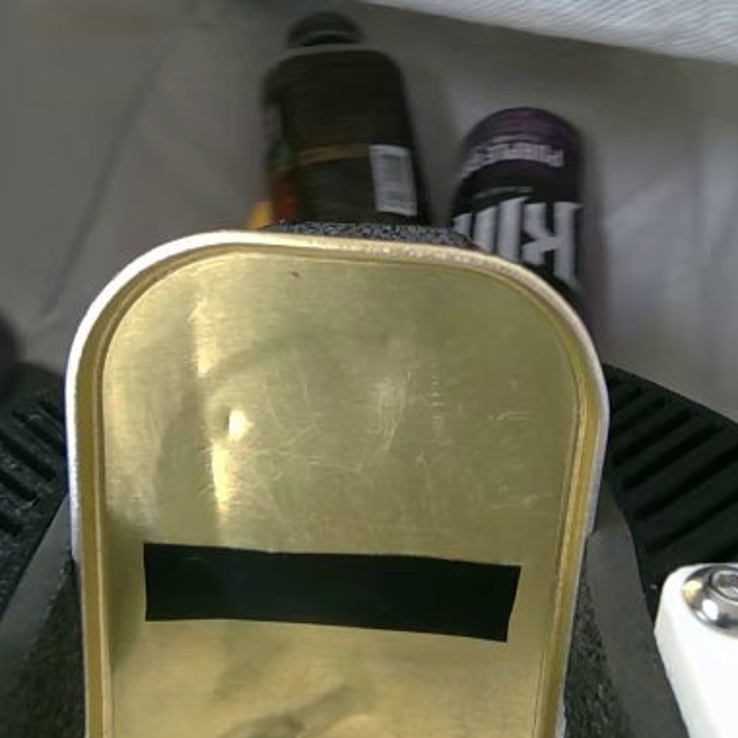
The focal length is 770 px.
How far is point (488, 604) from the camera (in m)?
0.08
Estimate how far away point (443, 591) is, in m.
0.08
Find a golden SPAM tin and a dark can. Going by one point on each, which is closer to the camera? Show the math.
Golden SPAM tin: pixel (336, 437), depth ≈ 8.1 cm
Dark can: pixel (342, 152), depth ≈ 29.3 cm
Comparison: 8.1 < 29.3
Closer: golden SPAM tin
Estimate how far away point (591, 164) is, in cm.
31.9
